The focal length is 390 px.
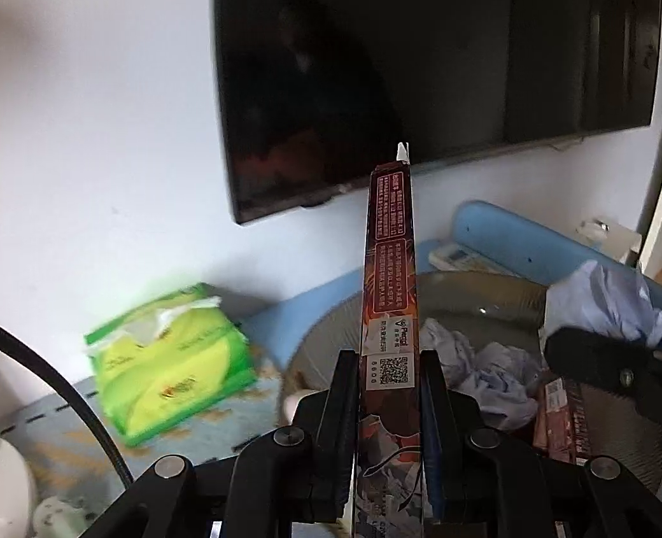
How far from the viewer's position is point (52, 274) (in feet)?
0.908

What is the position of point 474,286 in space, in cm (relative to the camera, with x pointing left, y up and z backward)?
(-13.1, -1.7, -34.2)

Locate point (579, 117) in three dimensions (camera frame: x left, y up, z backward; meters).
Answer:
(-0.339, 0.213, -0.434)

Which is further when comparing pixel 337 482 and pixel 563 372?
pixel 563 372

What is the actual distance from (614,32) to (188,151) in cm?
62.1

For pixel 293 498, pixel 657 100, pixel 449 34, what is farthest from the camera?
pixel 657 100

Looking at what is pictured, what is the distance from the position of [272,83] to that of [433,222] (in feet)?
1.145

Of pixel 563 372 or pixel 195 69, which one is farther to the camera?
pixel 195 69

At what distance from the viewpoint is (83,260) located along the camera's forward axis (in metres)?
0.291

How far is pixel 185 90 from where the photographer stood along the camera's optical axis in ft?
0.914

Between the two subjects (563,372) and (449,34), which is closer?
(563,372)

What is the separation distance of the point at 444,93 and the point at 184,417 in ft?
1.139

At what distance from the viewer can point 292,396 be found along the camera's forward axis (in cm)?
24.0

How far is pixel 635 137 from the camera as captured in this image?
876 mm

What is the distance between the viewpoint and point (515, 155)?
1.815ft

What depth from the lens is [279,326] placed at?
0.403 metres

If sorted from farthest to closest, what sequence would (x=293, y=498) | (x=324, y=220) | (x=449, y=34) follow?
1. (x=324, y=220)
2. (x=449, y=34)
3. (x=293, y=498)

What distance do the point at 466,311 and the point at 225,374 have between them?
0.741 ft

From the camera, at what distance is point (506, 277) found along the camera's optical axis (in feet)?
1.074

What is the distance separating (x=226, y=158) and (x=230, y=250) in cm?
15.7

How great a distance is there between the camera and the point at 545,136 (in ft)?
1.325

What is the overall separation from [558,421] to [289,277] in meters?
0.303

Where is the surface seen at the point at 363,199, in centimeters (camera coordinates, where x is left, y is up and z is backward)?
(-3.6, 7.8, -43.5)
